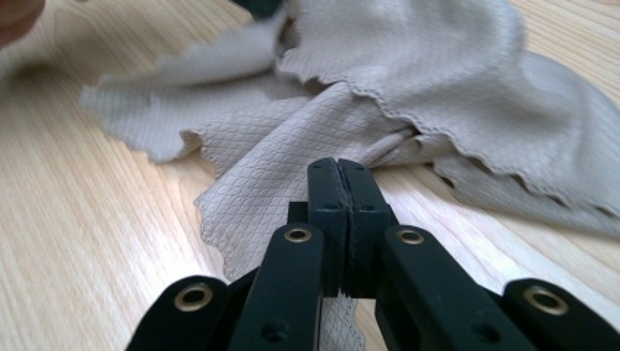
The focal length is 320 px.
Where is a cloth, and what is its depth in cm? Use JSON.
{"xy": [395, 82], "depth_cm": 9.8}
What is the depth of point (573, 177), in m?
0.095
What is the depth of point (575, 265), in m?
0.111
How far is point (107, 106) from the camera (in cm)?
16.0
